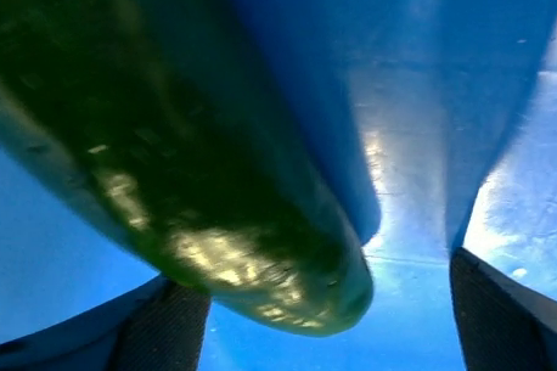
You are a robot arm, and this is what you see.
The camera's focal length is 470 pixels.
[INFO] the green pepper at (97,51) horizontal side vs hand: Left.
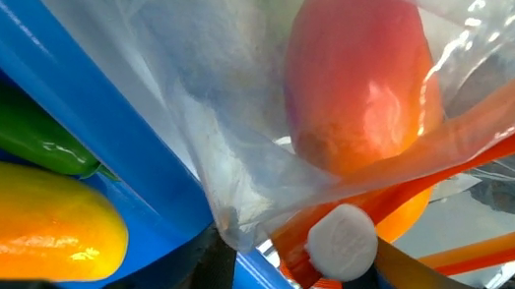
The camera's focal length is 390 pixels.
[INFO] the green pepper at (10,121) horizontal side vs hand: Left.
